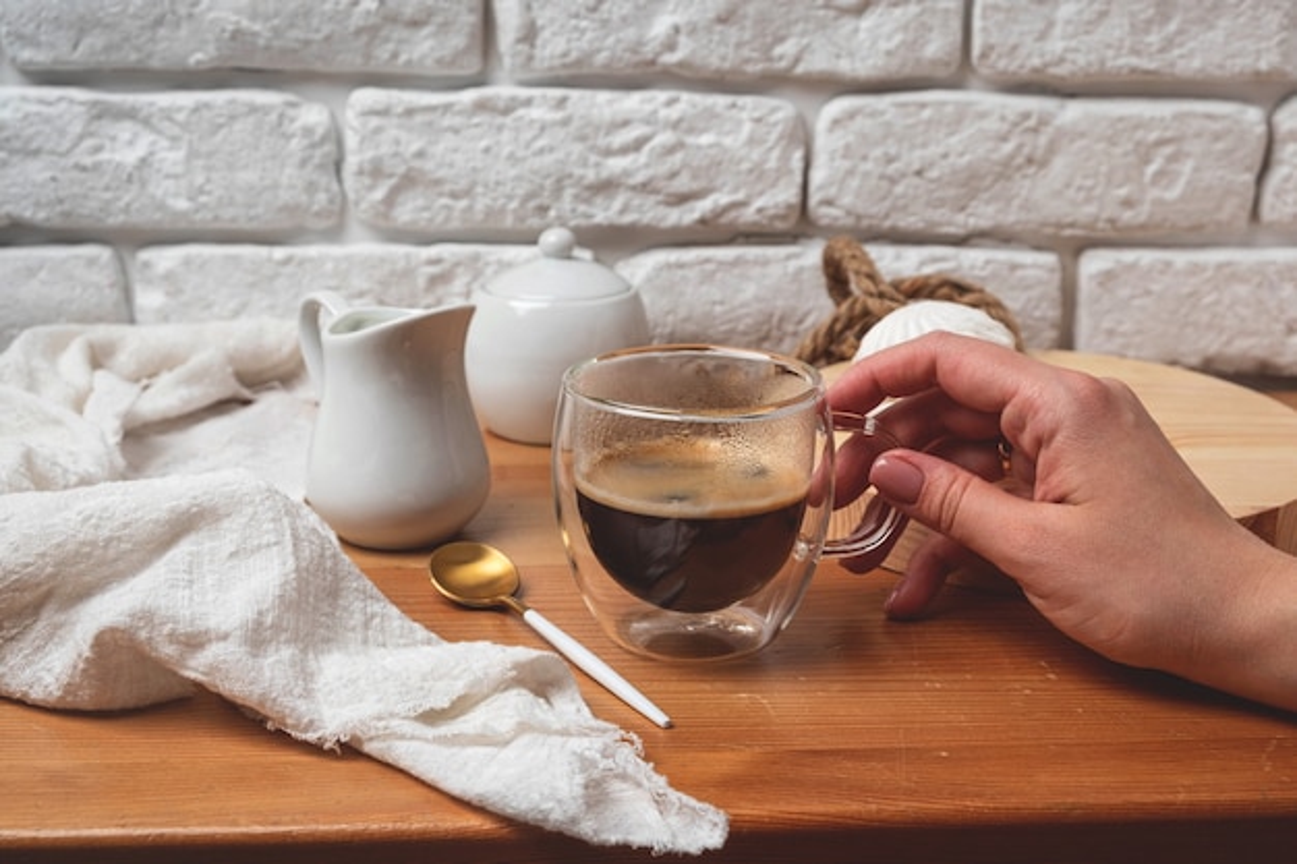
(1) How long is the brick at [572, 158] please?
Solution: 191 millimetres.
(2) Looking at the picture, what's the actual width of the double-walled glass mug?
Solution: 107 millimetres.
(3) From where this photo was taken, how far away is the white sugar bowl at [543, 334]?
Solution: 687 millimetres.
